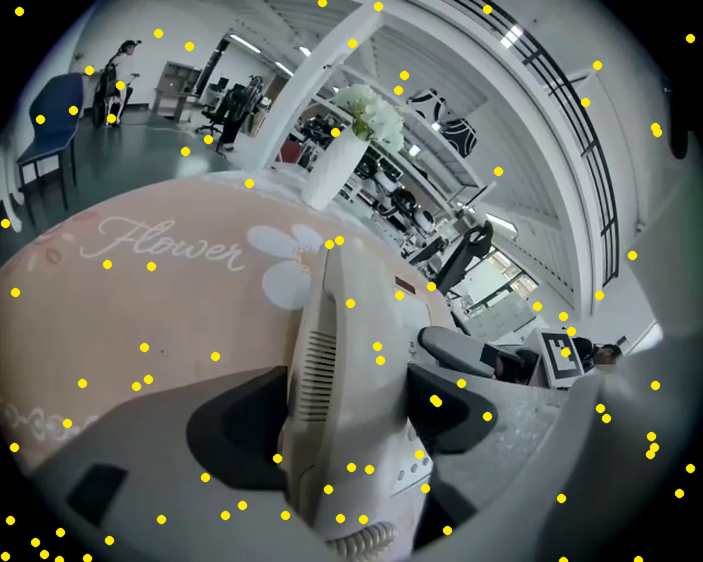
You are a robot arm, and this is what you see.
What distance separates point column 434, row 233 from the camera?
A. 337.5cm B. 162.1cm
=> B. 162.1cm
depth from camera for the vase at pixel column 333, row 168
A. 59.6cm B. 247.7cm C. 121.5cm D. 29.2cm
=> D. 29.2cm
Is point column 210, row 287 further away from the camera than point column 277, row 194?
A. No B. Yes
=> A. No
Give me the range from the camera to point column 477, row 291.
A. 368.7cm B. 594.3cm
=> A. 368.7cm
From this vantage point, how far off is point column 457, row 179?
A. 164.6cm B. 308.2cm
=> A. 164.6cm
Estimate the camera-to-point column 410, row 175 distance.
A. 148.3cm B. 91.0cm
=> A. 148.3cm
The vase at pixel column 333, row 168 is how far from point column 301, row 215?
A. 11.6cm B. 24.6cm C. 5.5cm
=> A. 11.6cm
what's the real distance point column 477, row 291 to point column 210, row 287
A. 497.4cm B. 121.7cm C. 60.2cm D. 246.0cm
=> A. 497.4cm
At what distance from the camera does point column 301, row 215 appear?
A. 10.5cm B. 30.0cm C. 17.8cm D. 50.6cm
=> B. 30.0cm
